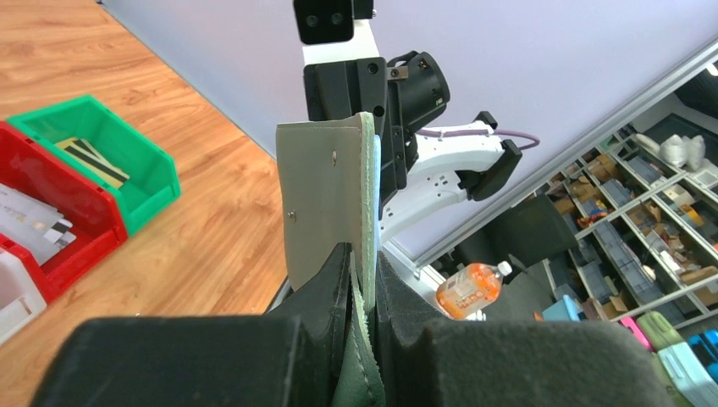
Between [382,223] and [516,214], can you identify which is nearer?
[382,223]

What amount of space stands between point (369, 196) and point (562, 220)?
9.454 ft

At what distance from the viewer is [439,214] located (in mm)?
936

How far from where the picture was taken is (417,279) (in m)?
0.976

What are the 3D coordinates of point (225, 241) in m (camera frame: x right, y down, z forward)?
(-0.238, 0.058, 0.622)

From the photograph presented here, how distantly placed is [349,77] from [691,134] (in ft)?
20.813

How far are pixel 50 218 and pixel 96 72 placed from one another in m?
0.351

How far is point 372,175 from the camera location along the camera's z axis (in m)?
0.121

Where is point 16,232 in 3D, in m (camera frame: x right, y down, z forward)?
(-0.391, 0.028, 0.404)

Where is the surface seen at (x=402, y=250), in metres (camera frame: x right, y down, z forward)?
(0.101, 0.118, 1.002)

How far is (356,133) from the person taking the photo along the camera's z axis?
12.8 cm

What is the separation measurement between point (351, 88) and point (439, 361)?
25.1cm

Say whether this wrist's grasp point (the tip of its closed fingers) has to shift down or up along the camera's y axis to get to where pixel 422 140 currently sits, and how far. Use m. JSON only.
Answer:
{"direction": "up", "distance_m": 0.102}

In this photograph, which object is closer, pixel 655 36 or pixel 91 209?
pixel 91 209

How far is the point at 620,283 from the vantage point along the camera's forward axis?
13.795ft

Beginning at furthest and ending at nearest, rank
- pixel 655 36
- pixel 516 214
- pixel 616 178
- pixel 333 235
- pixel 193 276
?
pixel 616 178 > pixel 516 214 > pixel 655 36 > pixel 193 276 > pixel 333 235

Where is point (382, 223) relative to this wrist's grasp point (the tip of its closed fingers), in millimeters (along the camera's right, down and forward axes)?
(29, 8, 464)

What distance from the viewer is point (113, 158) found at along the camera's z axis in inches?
21.65

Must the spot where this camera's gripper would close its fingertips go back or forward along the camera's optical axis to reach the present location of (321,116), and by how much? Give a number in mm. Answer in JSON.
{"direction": "forward", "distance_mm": 123}

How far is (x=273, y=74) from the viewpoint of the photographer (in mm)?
850

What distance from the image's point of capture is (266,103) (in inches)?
34.98

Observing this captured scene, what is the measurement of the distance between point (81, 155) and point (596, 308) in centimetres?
470.0

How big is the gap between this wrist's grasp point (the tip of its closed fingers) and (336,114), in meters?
0.139

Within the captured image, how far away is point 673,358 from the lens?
10.684ft

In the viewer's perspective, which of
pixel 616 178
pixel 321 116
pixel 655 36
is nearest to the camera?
pixel 321 116

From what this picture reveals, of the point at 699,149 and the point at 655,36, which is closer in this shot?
the point at 655,36

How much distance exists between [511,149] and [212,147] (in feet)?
1.862
